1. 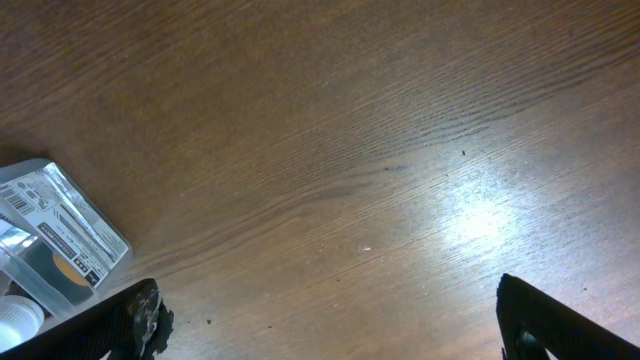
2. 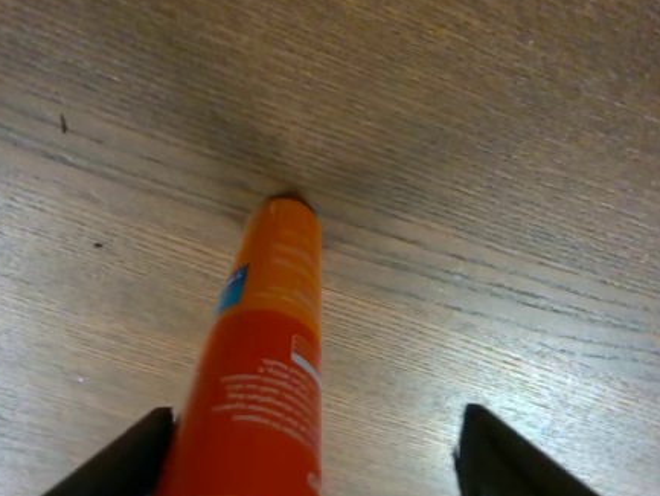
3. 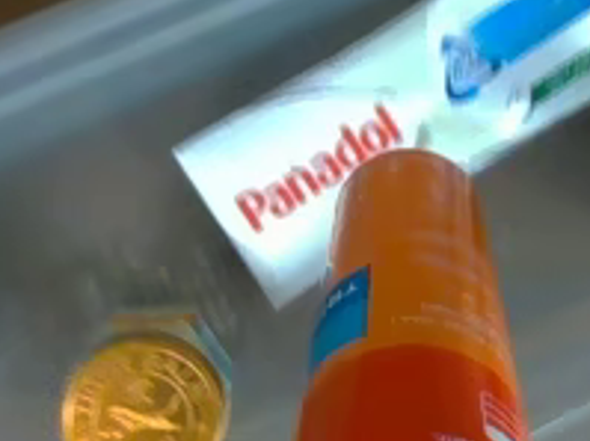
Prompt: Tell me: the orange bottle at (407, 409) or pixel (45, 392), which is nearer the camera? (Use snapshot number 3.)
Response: orange bottle at (407, 409)

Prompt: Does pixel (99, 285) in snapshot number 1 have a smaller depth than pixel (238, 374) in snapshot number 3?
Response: yes

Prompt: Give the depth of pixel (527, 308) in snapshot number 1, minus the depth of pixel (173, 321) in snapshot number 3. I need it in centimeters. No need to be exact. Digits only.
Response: -19

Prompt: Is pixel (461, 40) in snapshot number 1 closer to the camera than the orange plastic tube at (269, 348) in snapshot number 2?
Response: no

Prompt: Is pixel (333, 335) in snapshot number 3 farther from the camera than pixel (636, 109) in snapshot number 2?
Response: no

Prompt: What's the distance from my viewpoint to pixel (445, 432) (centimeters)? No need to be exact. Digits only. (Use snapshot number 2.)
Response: 22

